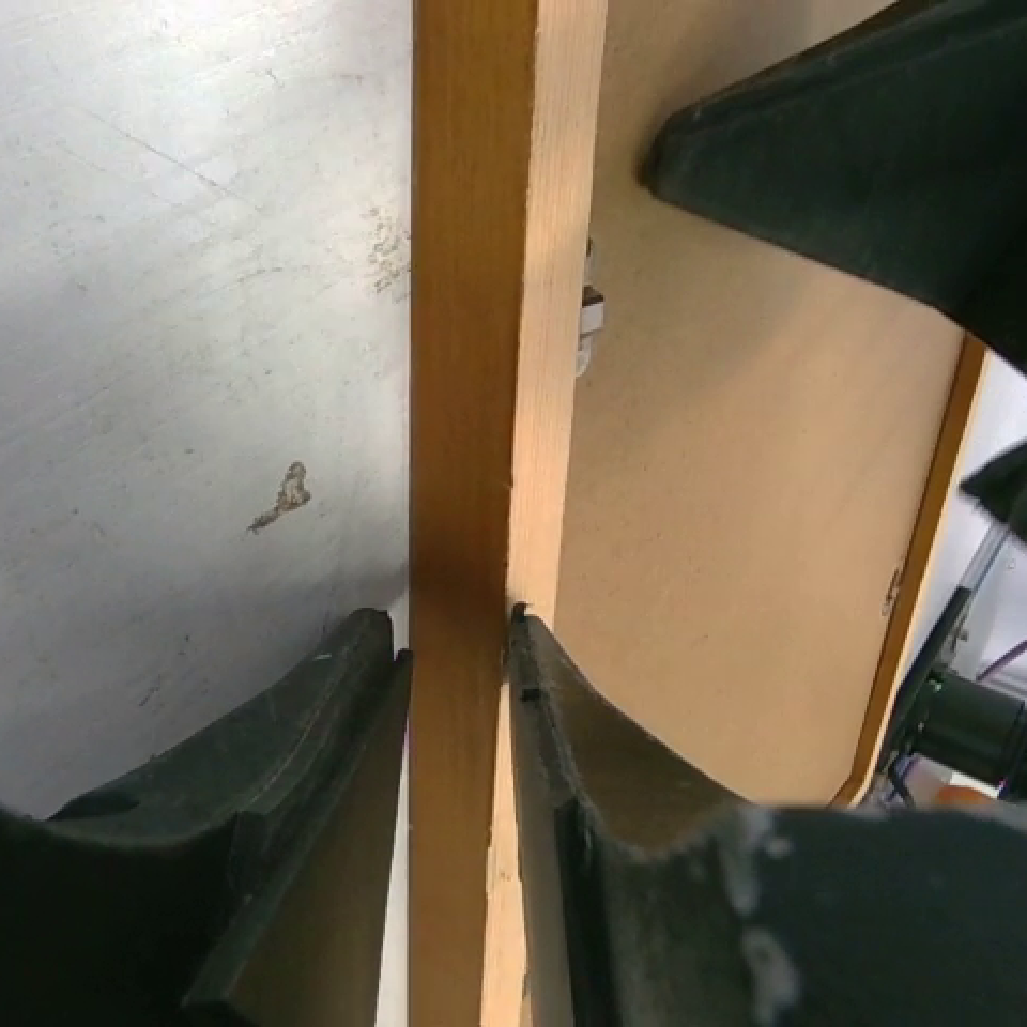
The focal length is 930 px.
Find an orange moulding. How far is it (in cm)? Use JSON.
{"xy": [469, 322], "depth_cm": 12.9}
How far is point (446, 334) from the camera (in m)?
0.132
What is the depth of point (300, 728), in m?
0.094
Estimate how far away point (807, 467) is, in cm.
27.4
